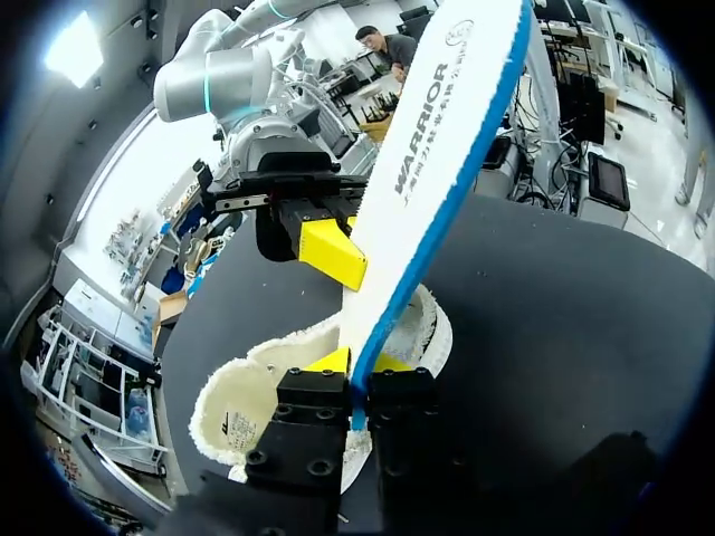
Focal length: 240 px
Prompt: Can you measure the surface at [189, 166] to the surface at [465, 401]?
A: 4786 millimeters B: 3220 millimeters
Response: A

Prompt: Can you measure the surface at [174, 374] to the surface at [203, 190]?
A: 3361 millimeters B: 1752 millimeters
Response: A

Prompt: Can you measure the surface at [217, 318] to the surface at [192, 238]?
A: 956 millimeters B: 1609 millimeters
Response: A

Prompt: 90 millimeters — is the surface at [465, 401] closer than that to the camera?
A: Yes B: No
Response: B

